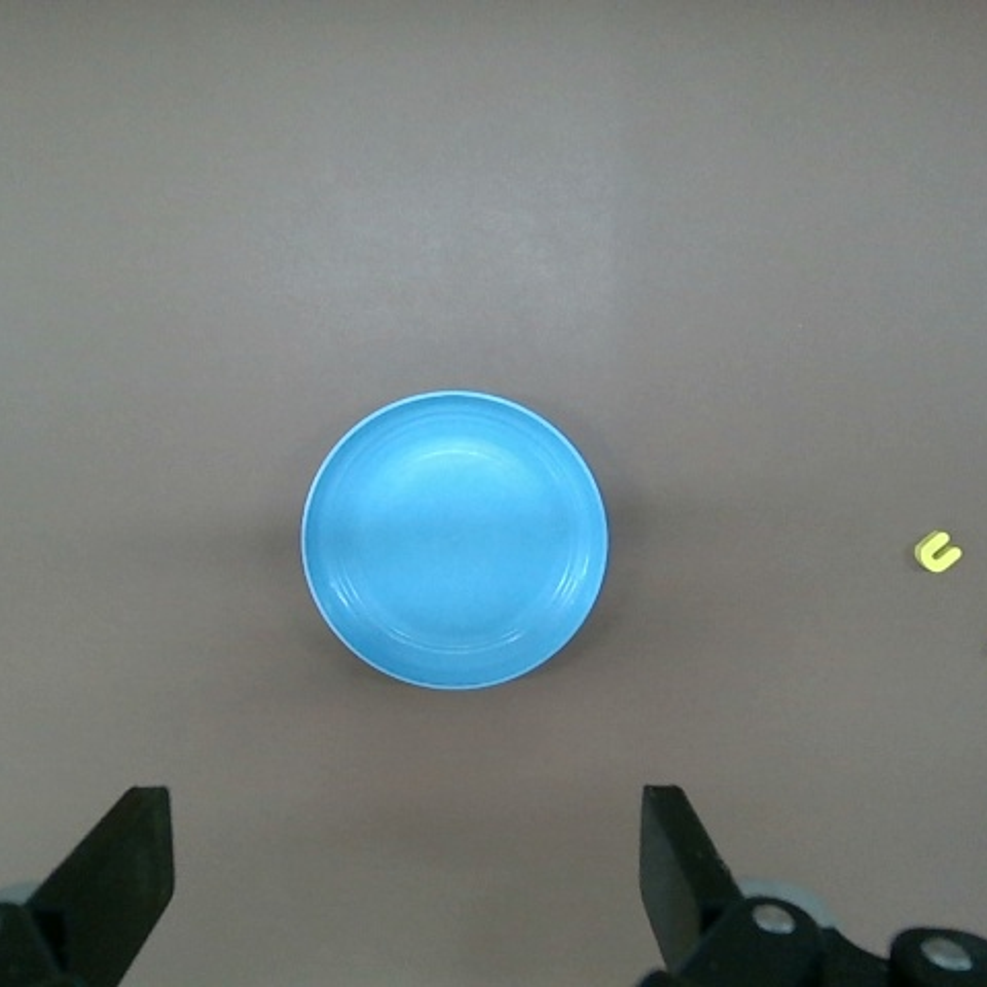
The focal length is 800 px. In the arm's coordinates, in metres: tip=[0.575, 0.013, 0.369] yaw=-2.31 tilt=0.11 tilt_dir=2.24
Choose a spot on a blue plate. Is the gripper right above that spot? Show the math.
Blue plate: at (455, 525)
Spot straight below the gripper: (452, 487)
Error right in the image ≈ 0.002 m
Error up in the image ≈ -0.026 m
Image right, in the arm's axes = (cos(yaw), sin(yaw)) = (cos(-2.31), sin(-2.31)) = (-0.674, -0.739)
Image up, in the arm's axes = (-sin(yaw), cos(yaw)) = (0.739, -0.674)
Move = error right × image right + error up × image up = 0.002 × (-0.674, -0.739) + (-0.026) × (0.739, -0.674) = (-0.021, 0.016) m
Goal = tip + move = (0.575, 0.013) + (-0.021, 0.016) = (0.554, 0.029) m
Distance to move = √((-0.021)² + 0.016²) = 0.026 m
Lined up (within 0.02 m)? 0.026 ≥ 0.02, so no
